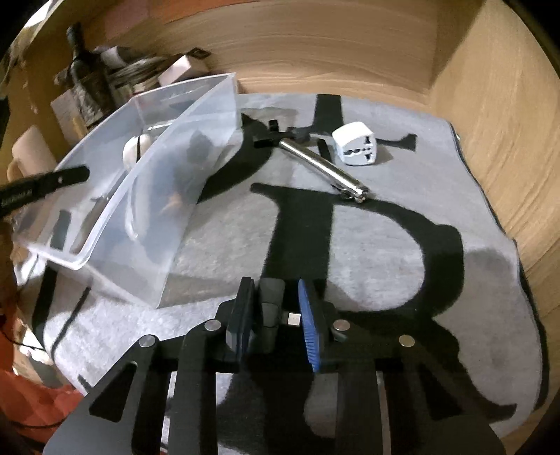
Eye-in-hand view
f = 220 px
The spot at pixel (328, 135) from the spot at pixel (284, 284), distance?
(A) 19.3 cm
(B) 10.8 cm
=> A
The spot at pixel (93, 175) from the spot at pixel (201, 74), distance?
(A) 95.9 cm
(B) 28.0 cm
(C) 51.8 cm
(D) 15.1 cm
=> B
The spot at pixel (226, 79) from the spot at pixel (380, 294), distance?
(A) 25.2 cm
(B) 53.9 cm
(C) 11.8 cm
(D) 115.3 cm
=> A
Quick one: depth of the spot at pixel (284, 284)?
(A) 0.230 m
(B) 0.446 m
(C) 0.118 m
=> C
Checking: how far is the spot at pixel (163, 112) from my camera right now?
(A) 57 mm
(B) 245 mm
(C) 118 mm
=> B
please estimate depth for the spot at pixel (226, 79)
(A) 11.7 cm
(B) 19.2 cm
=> B
